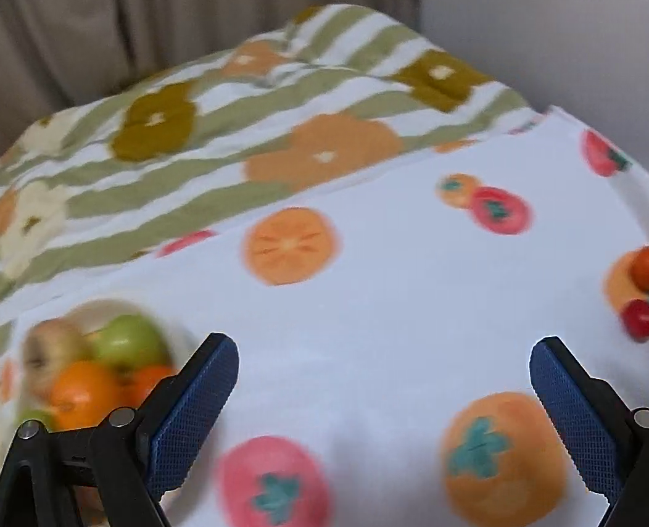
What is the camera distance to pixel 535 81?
0.823 m

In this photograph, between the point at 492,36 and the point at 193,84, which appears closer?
the point at 193,84

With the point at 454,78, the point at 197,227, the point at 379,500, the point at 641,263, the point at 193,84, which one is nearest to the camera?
the point at 379,500

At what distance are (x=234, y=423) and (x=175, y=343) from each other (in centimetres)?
6.8

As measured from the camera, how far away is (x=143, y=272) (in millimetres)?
342

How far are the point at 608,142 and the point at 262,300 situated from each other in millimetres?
385

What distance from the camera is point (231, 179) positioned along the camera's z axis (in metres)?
0.656

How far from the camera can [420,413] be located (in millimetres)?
230

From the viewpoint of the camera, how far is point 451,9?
987 mm

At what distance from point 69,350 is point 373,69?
0.902 m

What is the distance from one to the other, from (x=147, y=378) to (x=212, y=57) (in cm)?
112.7

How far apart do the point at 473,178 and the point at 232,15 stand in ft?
3.606

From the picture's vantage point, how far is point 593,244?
0.916 ft

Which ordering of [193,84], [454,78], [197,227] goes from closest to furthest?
1. [197,227]
2. [454,78]
3. [193,84]

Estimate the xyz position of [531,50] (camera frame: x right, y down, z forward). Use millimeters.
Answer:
(532, -563, 779)

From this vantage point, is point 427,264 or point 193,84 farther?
point 193,84

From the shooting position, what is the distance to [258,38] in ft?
3.383

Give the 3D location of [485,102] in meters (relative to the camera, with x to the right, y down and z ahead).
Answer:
(0.313, -0.318, 0.654)

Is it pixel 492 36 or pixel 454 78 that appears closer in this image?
pixel 454 78

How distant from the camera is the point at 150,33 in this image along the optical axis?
0.935m

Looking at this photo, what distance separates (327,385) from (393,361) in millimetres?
49

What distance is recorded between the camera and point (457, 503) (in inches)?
7.47

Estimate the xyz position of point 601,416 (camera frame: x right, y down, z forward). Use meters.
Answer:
(0.060, 0.037, 0.064)
